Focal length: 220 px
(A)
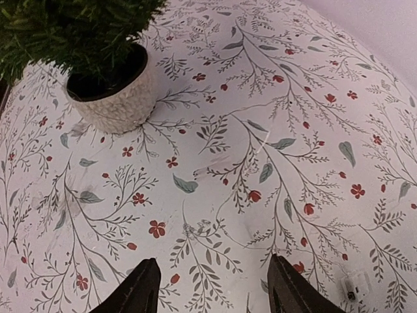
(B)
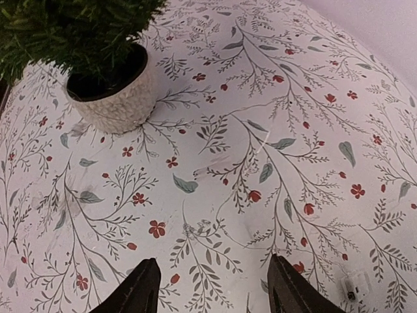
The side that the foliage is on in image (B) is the left.
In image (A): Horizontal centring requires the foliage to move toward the right.
